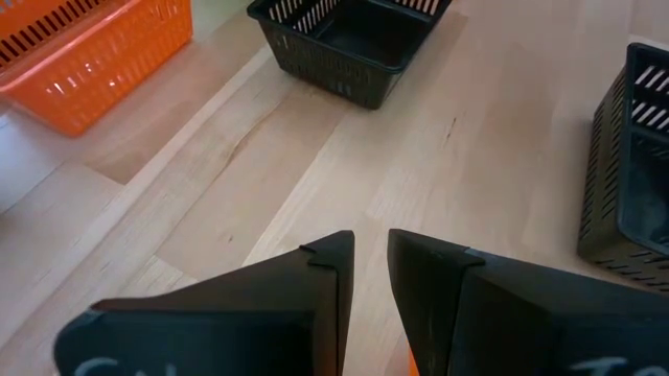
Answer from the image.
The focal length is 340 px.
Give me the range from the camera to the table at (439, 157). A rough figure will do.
25 centimeters
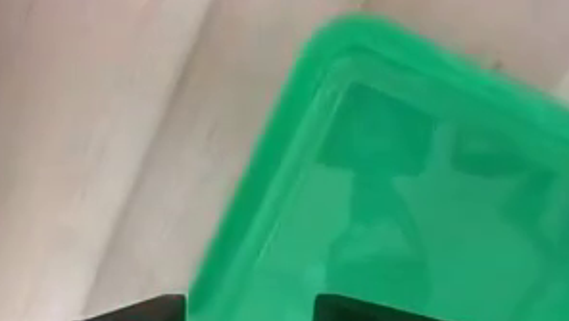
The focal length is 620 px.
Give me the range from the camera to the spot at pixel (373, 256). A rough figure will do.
16 centimeters
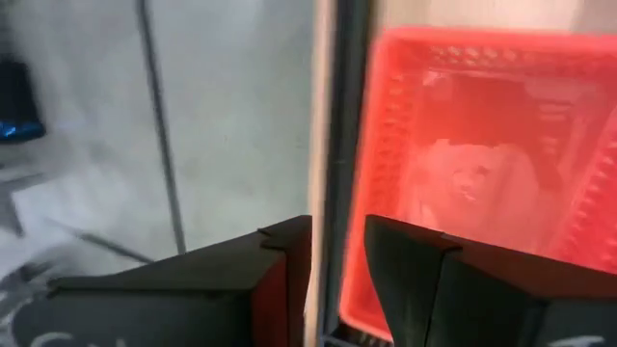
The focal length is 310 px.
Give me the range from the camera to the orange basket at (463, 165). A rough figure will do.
17 centimeters
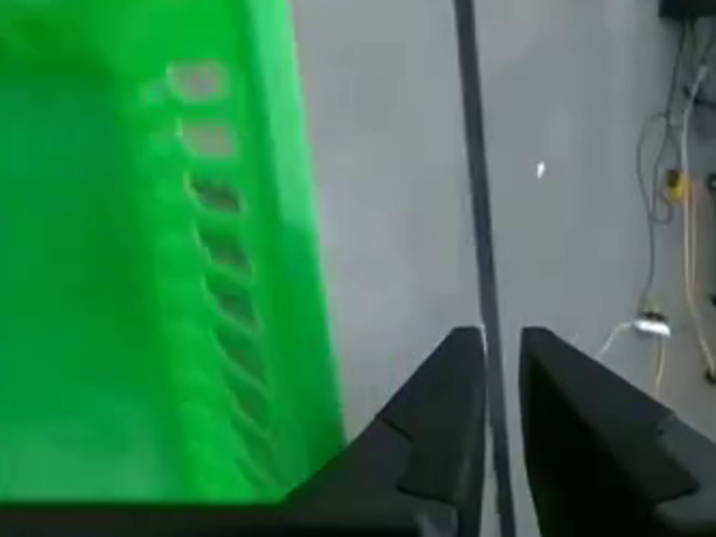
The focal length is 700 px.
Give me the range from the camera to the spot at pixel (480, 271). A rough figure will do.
154 centimeters
